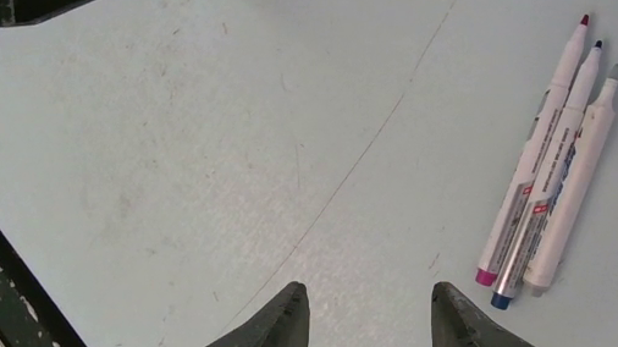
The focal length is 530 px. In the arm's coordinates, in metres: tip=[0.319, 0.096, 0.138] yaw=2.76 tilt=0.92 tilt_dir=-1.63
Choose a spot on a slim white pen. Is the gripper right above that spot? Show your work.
Slim white pen: at (497, 246)
Going straight down, the gripper lands at: (469, 257)
Offset right in the image ≈ 0.017 m
Offset up in the image ≈ 0.007 m
Image right, in the arm's axes = (cos(yaw), sin(yaw)) = (cos(2.76), sin(2.76)) = (-0.928, 0.372)
Image up, in the arm's axes = (-sin(yaw), cos(yaw)) = (-0.372, -0.928)
Move = offset right × image right + offset up × image up = 0.017 × (-0.928, 0.372) + 0.007 × (-0.372, -0.928) = (-0.018, 0.000) m
New position = tip + move = (0.319, 0.096) + (-0.018, 0.000) = (0.301, 0.096) m
Length of the move = √((-0.018)² + 0.000²) = 0.018 m
Lined up (within 0.02 m)? 0.018 < 0.02, so yes
